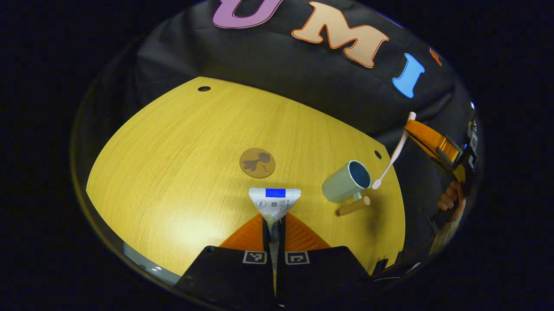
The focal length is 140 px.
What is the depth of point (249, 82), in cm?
51.0
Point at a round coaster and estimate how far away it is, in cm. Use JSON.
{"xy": [256, 162], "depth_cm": 30.6}
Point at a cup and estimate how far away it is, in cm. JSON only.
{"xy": [349, 182], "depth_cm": 23.8}
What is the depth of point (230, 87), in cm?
48.9
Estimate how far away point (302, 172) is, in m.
0.332
